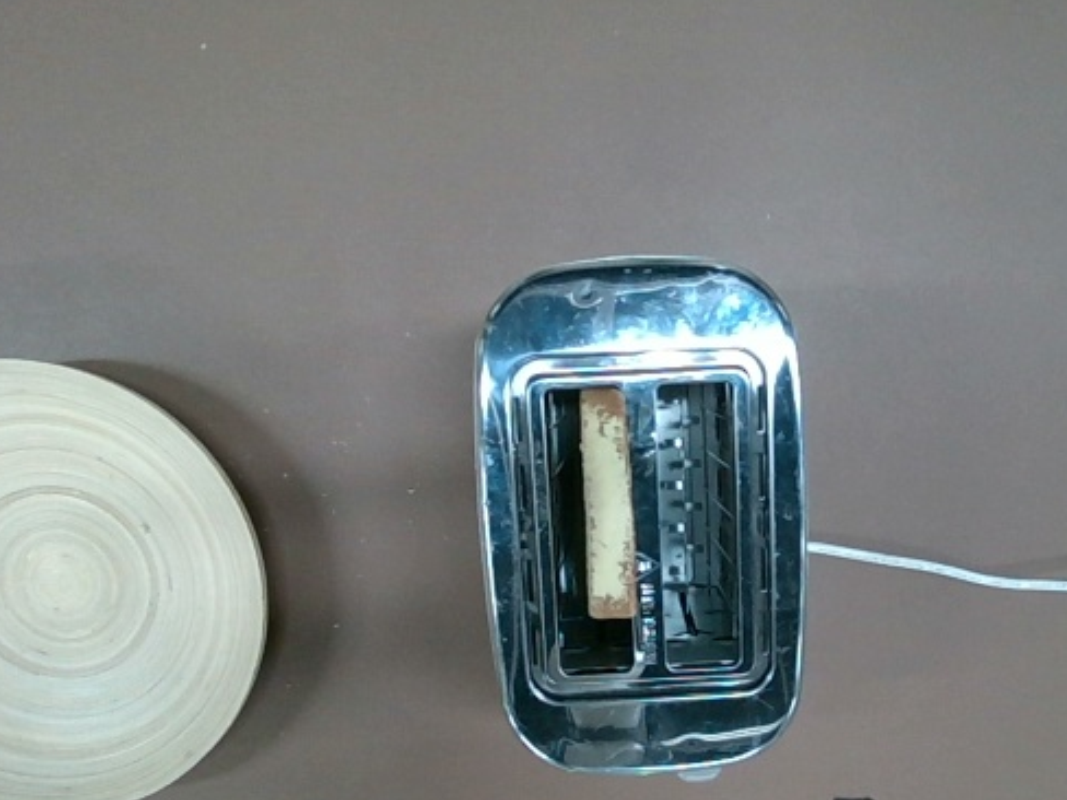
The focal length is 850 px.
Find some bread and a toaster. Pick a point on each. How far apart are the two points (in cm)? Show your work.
Bread: at (608, 527), depth ≈ 39.3 cm
Toaster: at (641, 416), depth ≈ 39.6 cm
Offset in the image plane ≈ 5.4 cm
Depth offset = 39.6 − 39.3 = 0.3 cm
Distance = √(offset in the image plane² + depth offset²) = √(5.4² + 0.3²) = 5.4 cm
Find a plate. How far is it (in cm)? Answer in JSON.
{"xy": [77, 589], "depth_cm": 55.8}
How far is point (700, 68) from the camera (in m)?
0.537
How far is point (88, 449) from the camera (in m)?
0.537
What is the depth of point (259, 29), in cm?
52.8
